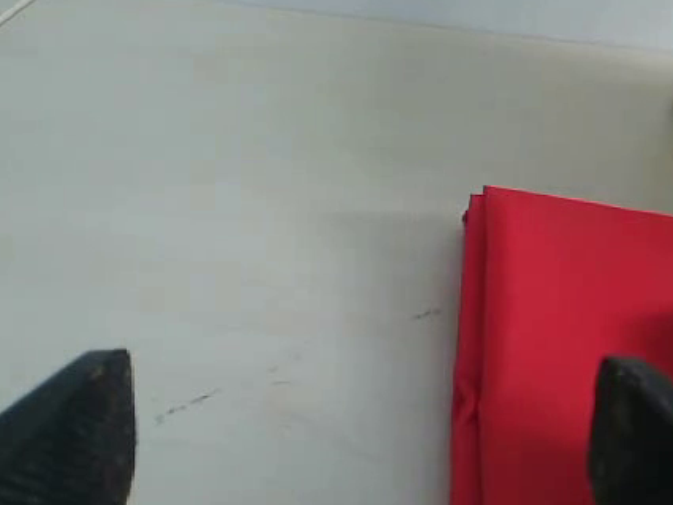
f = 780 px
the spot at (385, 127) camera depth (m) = 0.53
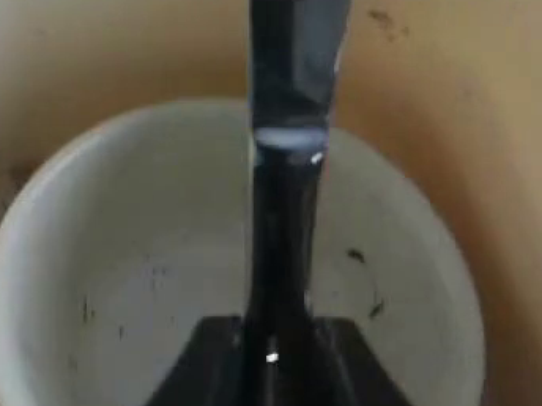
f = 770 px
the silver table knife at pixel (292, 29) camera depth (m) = 0.09
